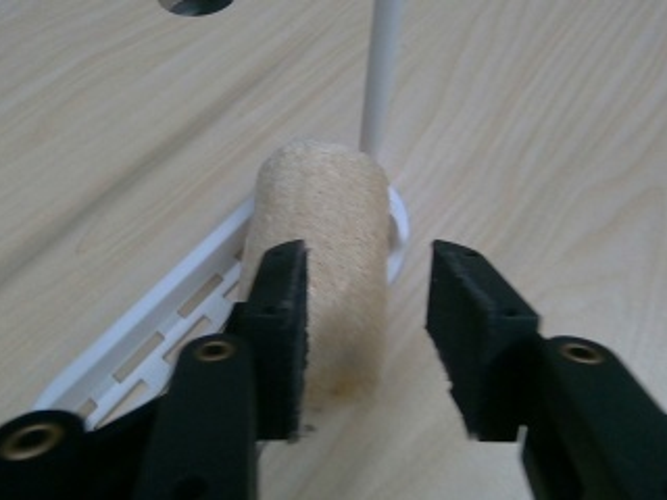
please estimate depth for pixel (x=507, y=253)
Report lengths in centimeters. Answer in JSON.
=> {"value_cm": 19.7}
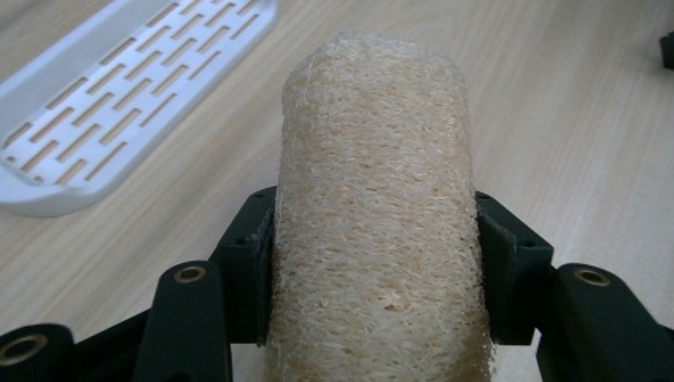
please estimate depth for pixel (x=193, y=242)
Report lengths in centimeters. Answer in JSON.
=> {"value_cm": 13.4}
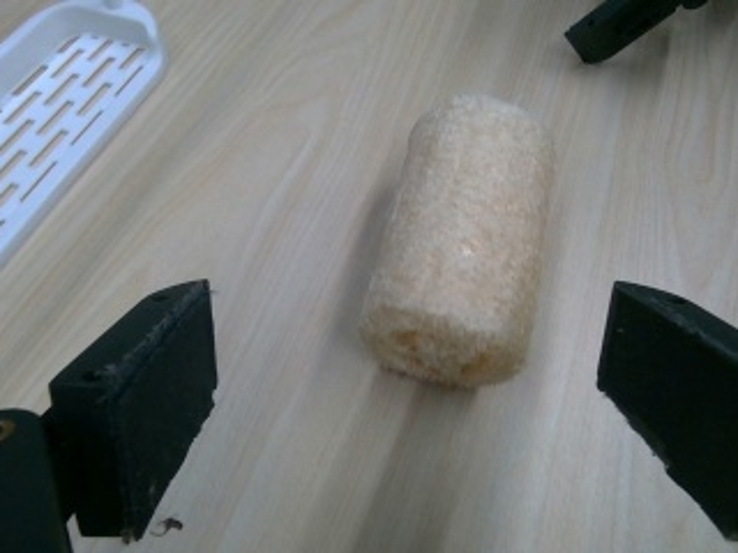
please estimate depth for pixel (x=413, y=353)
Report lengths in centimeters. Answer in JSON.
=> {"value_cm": 14.4}
